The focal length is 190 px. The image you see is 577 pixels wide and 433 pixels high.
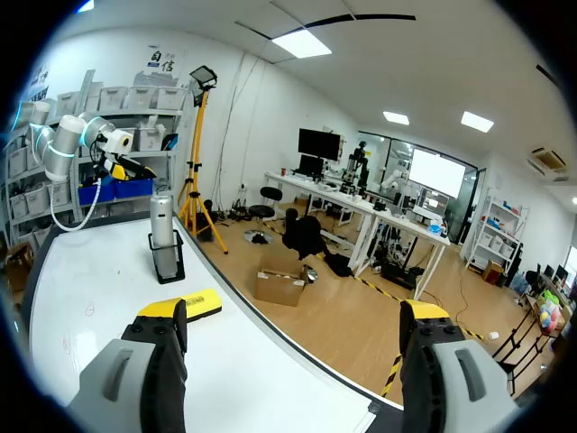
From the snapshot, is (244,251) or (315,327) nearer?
(315,327)

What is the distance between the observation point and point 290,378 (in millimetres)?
226

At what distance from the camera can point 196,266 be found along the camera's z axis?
44.3 cm

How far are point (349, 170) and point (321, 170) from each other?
85.4 centimetres

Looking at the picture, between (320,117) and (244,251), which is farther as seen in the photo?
(320,117)

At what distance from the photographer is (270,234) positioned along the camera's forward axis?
8.426 feet

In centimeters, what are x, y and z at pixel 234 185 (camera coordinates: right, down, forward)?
(-94.2, -56.9, 292.9)

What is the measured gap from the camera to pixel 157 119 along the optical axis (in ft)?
4.601

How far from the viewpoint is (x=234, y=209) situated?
2955 mm

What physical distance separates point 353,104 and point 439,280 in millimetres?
4073

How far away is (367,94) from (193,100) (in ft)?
10.375

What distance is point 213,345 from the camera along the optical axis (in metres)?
0.252

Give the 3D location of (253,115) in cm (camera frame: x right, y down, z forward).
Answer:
(-63.5, -169.7, 267.5)

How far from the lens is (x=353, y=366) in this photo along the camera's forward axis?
90.1 cm

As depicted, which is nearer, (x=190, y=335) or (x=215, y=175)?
(x=190, y=335)

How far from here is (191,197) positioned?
165.8cm

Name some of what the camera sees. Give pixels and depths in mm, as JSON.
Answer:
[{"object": "probe", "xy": [160, 219], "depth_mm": 316}]

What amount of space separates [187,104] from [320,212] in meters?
3.220
